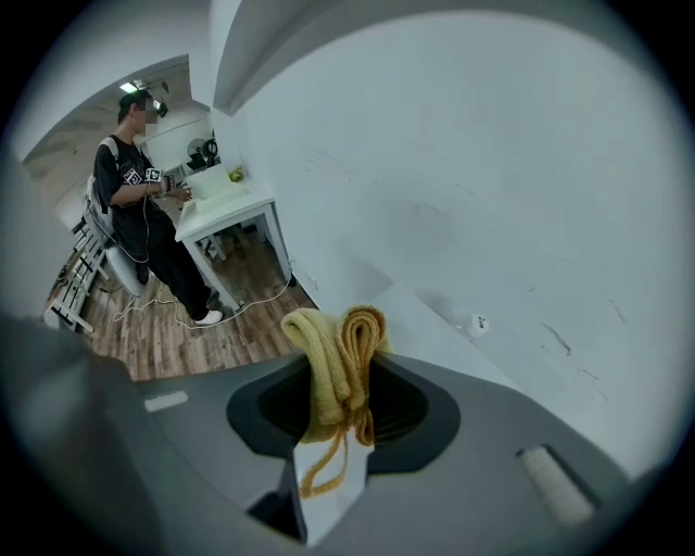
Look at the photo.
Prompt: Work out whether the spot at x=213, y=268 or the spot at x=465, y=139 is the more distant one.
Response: spot at x=213, y=268

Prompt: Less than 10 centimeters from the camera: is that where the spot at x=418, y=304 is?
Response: no

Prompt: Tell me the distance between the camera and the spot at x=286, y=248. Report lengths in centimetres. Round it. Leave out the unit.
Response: 112

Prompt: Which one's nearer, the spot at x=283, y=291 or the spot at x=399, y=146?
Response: spot at x=399, y=146

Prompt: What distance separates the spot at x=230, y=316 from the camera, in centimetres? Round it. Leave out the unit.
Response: 118

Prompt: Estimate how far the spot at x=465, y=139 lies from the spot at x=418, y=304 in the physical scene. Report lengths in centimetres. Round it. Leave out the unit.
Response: 22

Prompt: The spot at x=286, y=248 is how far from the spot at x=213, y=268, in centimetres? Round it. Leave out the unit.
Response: 114

